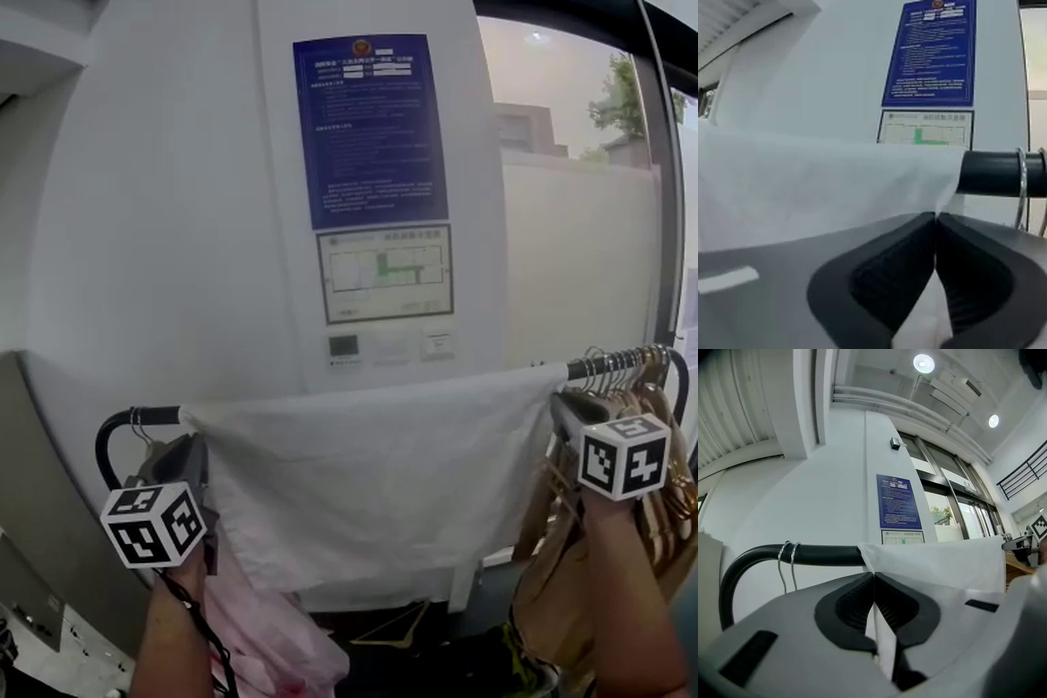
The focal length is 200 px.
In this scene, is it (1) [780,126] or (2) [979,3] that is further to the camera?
(1) [780,126]

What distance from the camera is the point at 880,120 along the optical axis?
0.636 meters

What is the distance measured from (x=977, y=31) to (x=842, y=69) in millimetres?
543

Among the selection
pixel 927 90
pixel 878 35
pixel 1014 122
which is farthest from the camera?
pixel 878 35

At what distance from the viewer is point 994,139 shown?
43.5cm

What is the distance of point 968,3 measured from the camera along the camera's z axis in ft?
1.508

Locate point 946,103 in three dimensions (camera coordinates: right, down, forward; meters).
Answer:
(0.199, -0.194, 0.507)

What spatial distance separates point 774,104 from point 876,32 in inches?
26.40

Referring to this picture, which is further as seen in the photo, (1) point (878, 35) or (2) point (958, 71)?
(1) point (878, 35)

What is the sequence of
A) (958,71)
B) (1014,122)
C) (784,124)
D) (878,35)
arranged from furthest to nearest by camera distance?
(784,124) > (878,35) > (958,71) > (1014,122)

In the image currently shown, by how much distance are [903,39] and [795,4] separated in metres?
0.862

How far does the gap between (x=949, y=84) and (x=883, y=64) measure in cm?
26.6

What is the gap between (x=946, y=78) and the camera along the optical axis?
507 mm

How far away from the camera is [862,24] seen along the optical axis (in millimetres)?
740

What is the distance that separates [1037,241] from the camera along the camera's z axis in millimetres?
65

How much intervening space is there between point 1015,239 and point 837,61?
35.68 inches

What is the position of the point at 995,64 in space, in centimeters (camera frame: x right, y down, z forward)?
(32.9, -29.7, 42.3)

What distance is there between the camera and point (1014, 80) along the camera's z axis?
397 mm

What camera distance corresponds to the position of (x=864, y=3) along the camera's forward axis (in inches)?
29.63

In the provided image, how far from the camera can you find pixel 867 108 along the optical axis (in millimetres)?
668

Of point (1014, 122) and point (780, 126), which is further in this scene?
point (780, 126)

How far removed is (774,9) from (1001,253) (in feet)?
6.046

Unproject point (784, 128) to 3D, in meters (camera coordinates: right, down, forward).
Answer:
(-0.424, -0.196, 0.966)
